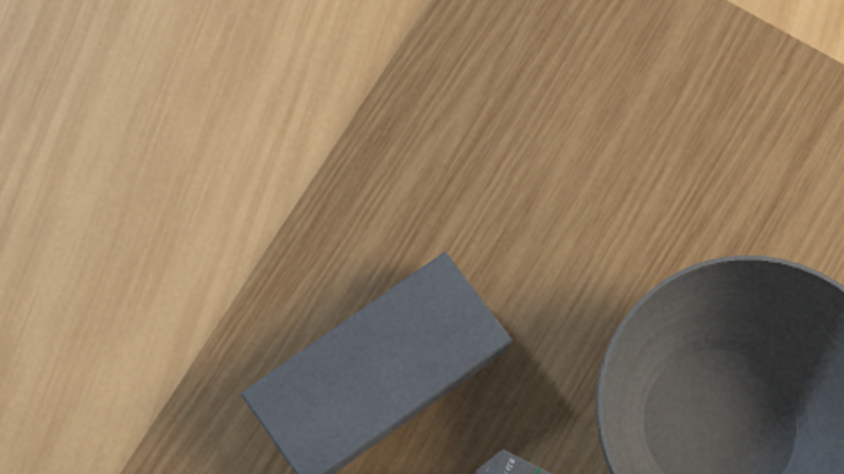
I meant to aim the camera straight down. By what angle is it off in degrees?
16°.

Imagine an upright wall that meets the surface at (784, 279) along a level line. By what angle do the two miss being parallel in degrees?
13°.

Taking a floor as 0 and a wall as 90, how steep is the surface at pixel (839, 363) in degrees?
56°.

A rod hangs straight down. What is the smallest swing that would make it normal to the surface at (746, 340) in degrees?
41°.

